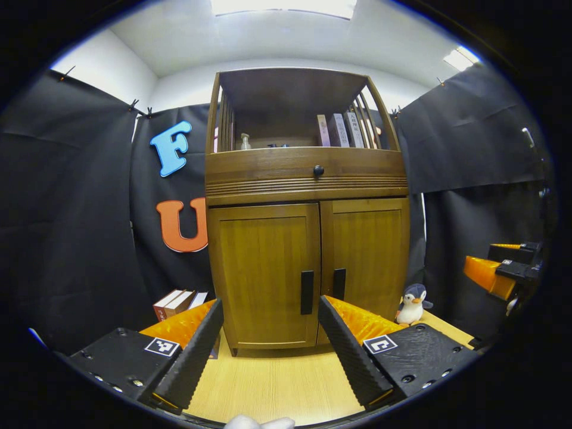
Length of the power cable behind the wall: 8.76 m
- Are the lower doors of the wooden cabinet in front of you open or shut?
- Shut
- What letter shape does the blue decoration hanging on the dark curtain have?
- The letter F
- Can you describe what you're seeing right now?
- I see a brown wooden cabinet with books on its upper shelf, flanked by black curtains, two big letters on the left, a plush penguin on the right, and gripper fingers with orange parts in the foreground.
- The brown wooden shoe cabinet at (305,179) — depth (mm)? Reply in plain English.
- Close to 428 millimetres.
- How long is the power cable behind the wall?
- 8.76 m
